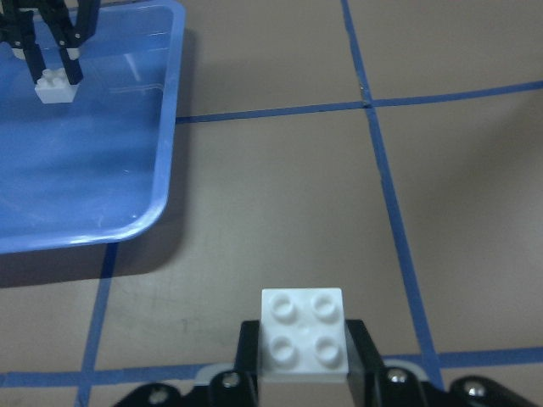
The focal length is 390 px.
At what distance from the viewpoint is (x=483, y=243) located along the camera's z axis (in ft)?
0.987

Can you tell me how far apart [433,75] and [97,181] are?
0.354 meters

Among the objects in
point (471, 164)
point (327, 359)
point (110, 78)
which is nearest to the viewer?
point (327, 359)

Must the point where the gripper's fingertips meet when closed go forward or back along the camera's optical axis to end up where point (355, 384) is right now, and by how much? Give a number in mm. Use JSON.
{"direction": "back", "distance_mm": 42}

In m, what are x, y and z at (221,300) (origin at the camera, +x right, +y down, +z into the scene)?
(-0.042, 0.076, 0.298)

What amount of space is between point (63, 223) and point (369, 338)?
0.313m

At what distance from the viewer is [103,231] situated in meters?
0.302

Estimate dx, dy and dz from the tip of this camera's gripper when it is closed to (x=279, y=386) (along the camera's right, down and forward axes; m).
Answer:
(-0.009, 0.064, 0.102)

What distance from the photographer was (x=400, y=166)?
34.8 centimetres

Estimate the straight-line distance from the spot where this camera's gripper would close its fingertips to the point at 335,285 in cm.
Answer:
14.0

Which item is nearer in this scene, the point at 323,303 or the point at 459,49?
the point at 323,303

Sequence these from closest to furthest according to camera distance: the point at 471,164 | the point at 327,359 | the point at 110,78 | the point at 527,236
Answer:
the point at 327,359, the point at 527,236, the point at 471,164, the point at 110,78

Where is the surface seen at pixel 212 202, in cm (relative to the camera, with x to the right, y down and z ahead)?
(-5.7, 0.1, 34.8)

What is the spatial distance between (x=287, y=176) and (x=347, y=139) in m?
0.070

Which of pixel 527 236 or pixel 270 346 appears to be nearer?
pixel 270 346

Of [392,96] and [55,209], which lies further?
[392,96]

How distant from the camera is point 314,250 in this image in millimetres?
313

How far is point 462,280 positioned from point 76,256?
1.014 feet

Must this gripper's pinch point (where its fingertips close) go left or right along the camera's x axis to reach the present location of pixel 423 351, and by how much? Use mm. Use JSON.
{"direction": "right", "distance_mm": 88}

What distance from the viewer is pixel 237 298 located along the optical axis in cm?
29.8

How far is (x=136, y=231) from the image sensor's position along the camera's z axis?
11.79 inches

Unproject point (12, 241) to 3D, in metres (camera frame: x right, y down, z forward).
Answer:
(-0.208, 0.032, 0.307)

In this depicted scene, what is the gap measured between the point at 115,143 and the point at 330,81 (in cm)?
23.3

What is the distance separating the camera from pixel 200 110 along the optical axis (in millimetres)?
414

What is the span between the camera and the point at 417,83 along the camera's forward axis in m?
0.405

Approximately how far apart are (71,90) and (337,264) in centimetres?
33.7

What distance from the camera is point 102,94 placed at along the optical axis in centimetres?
44.4
